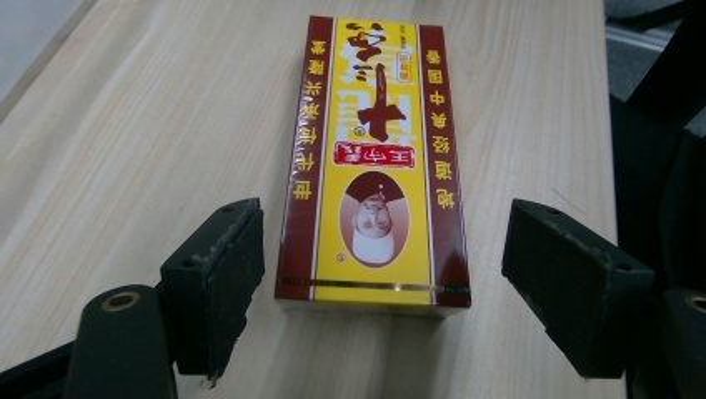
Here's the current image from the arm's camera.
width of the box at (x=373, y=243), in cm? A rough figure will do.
~6 centimeters

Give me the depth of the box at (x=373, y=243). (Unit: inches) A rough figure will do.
~4 inches

